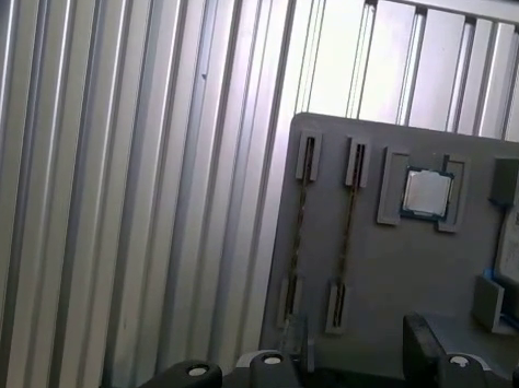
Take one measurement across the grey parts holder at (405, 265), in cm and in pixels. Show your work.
Actual size ≈ 17.1 cm
Opposite edges: (278, 234), (493, 265)
Apparent size = sqrt((493 - 278)^2 + (265 - 234)^2) = 217 px
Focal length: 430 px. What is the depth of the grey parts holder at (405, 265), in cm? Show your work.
Depth = focal length * actual size / apparent size = 430 * 17.1 / 217 = 33.9 cm
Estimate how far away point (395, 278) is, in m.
0.34
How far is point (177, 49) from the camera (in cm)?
32.4
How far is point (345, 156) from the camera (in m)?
0.33
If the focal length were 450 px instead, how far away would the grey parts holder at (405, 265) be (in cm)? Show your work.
Depth = focal length * actual size / apparent size = 450 * 17.1 / 217 = 35.5 cm
